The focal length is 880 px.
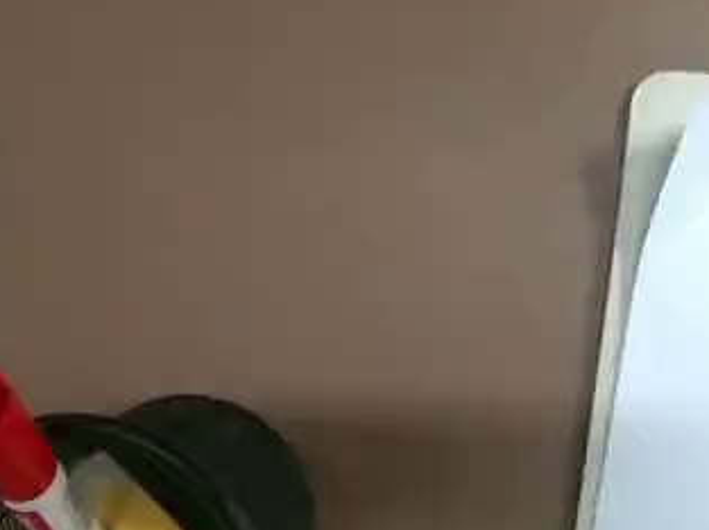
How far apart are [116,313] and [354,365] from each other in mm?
78

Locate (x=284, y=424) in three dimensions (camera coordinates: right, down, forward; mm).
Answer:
(-22, 50, 270)

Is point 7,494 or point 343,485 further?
point 343,485

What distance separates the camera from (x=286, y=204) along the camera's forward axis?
0.28 meters

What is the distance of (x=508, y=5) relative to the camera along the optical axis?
0.899ft

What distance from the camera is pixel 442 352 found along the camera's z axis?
0.882 ft

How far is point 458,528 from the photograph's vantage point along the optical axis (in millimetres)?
265

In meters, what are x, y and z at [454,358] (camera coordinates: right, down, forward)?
(0.030, 0.029, 0.268)

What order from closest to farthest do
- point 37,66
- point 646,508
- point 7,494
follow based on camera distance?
point 7,494 → point 646,508 → point 37,66

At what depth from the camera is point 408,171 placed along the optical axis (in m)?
0.27

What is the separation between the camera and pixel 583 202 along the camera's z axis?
26.9 cm

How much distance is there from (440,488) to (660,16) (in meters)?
0.15

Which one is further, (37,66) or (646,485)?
(37,66)

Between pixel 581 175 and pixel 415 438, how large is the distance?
9.1 centimetres

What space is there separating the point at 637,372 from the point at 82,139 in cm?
18.5

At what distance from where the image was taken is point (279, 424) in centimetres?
27.0

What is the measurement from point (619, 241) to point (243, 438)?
0.403 ft

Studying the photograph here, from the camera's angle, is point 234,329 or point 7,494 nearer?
point 7,494

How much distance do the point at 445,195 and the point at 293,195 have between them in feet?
0.15

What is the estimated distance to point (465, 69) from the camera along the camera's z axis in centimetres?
27.4

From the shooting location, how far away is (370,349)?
0.887ft

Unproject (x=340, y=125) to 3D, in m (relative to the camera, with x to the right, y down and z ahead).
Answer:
(-0.005, -0.042, 0.276)

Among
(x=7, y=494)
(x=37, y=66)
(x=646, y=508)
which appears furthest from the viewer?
(x=37, y=66)
